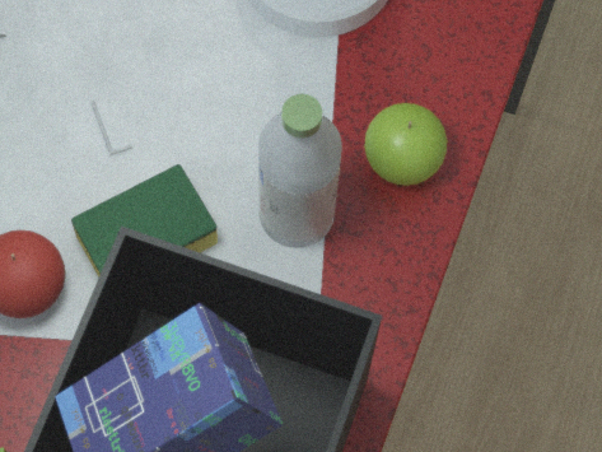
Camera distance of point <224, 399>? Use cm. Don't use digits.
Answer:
Ninety-eight centimetres
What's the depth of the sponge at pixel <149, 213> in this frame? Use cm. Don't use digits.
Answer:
One hundred twenty-four centimetres
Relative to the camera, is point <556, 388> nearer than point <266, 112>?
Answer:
No
